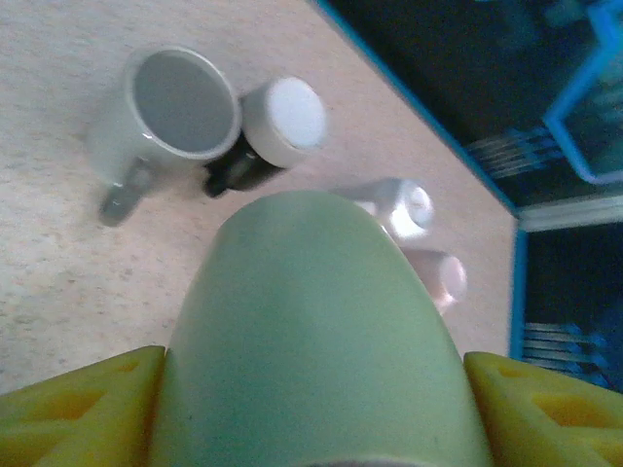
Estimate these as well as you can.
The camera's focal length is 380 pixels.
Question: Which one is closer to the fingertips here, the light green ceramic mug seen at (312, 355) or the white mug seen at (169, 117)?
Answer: the light green ceramic mug

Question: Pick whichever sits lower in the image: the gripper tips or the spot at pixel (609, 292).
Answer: the gripper tips

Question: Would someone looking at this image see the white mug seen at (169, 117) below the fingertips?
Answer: no

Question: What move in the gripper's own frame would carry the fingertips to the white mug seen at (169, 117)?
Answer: left by 9.2 cm / up by 3.1 cm / forward by 17.0 cm

